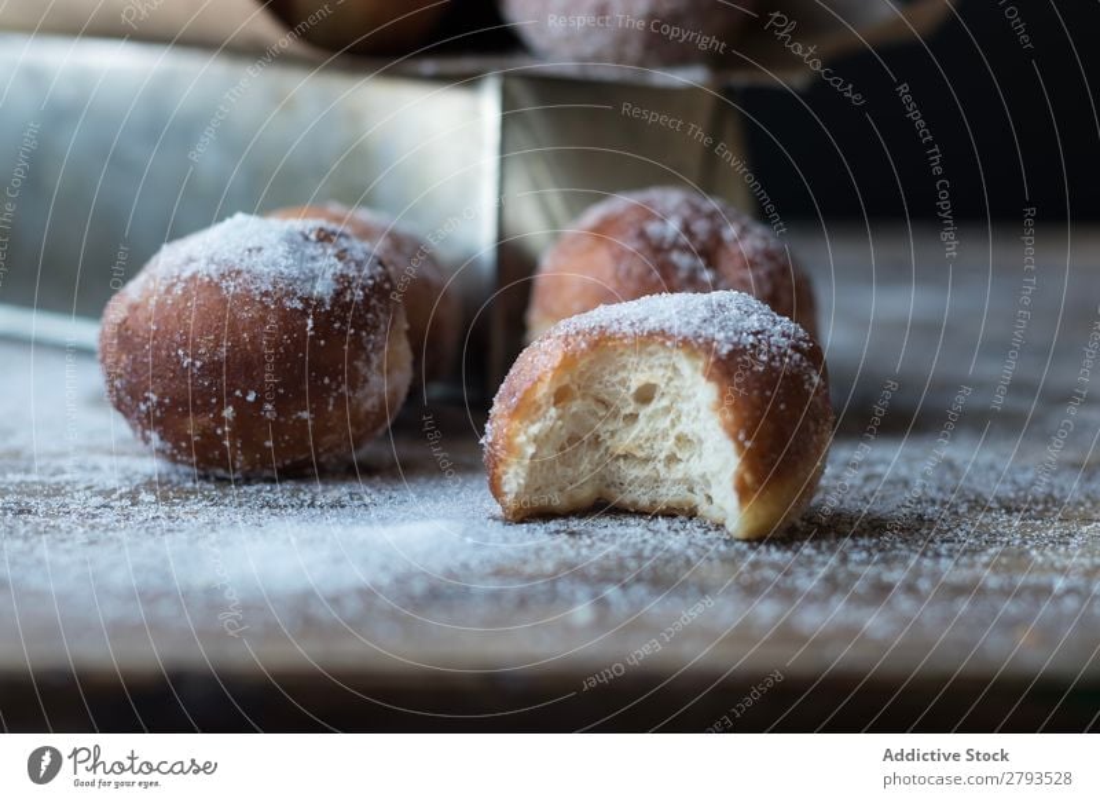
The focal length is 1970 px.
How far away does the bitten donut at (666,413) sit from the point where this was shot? about 16.7 inches
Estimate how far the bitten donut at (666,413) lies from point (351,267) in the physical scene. about 3.4 inches
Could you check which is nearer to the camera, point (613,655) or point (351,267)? point (613,655)
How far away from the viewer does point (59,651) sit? about 14.0 inches
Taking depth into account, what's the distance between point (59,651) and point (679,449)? about 5.5 inches
